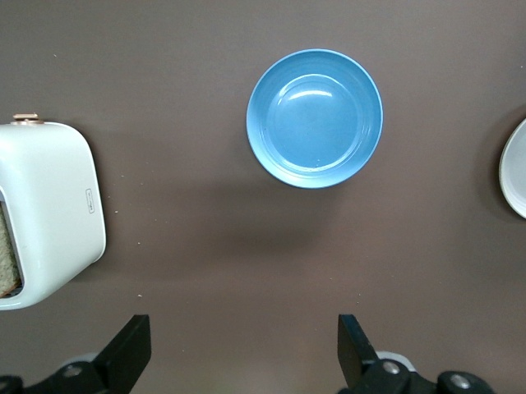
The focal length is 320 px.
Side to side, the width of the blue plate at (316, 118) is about 19.8cm.
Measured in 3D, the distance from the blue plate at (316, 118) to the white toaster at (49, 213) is 38.3cm.
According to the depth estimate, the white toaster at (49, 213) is 39.2cm from the camera.
